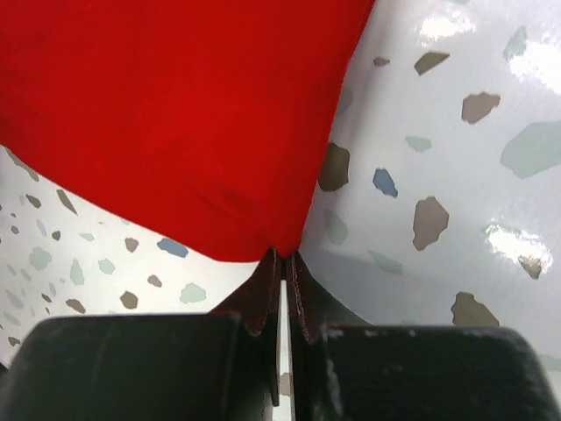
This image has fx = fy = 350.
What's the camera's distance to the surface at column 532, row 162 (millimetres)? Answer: The camera is 106 mm from the surface at column 532, row 162.
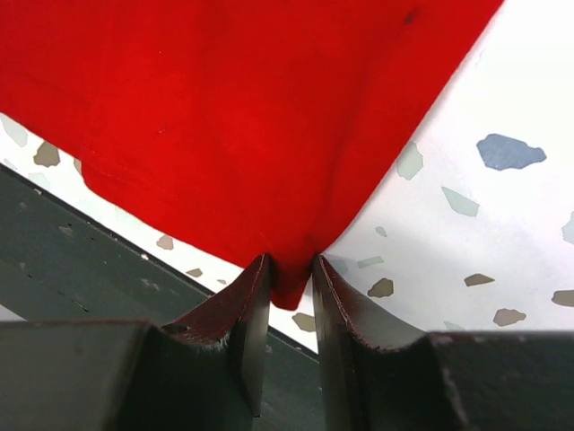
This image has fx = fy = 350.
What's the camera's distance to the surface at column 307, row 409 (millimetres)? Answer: The camera is 191 mm from the surface at column 307, row 409.
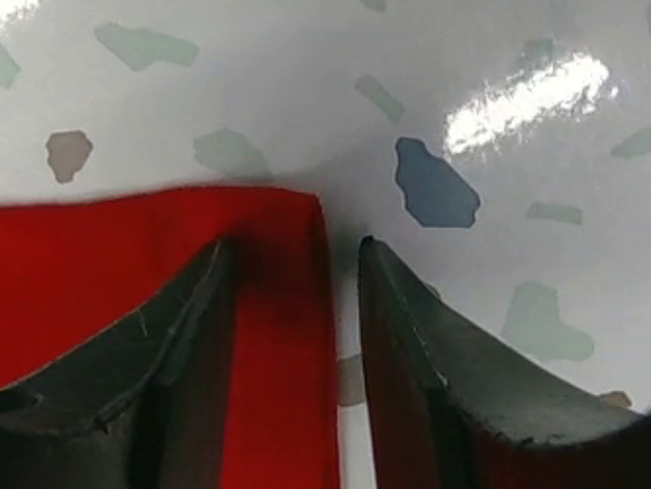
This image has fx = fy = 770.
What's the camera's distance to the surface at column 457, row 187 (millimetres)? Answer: The camera is 147 mm from the surface at column 457, row 187.
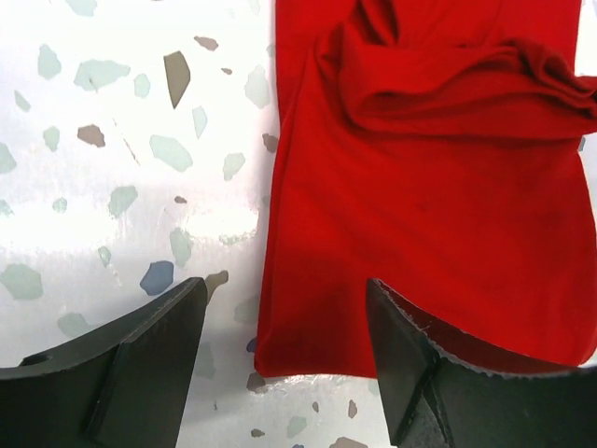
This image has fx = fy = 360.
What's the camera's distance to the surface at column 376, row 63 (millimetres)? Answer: The camera is 157 mm from the surface at column 376, row 63.
